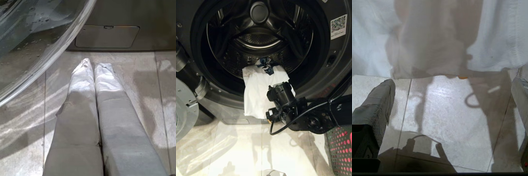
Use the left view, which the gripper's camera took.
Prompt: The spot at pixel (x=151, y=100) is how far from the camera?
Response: 0.737 metres

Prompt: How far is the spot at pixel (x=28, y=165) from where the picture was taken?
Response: 0.644 metres

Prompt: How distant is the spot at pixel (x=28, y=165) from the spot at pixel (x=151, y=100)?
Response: 0.387 metres

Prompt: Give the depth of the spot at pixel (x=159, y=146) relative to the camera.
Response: 0.696 metres

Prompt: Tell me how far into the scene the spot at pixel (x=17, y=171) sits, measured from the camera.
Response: 0.636 metres

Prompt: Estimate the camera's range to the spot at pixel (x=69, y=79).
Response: 0.737 metres

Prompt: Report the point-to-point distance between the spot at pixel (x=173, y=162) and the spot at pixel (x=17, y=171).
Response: 0.411 metres

